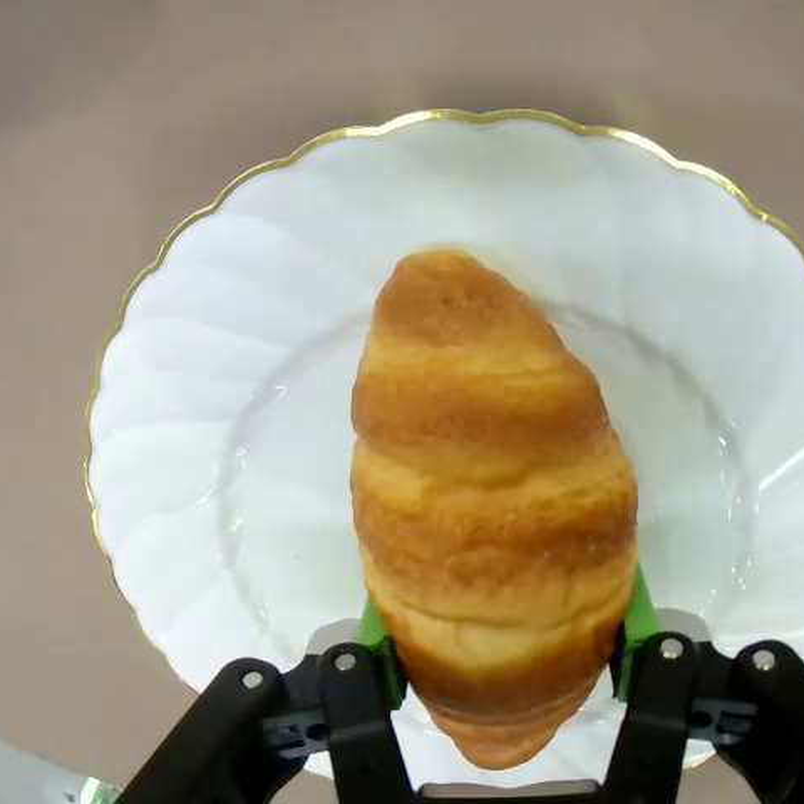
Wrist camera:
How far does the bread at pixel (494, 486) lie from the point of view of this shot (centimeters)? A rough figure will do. It's roughly 10 cm from the lens.
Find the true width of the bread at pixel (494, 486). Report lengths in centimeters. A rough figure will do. Somewhere near 5 cm.
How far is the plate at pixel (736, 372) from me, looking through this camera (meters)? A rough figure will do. It's roughly 0.13 m from the lens.
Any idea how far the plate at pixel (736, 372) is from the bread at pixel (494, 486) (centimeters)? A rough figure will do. About 6 cm apart.
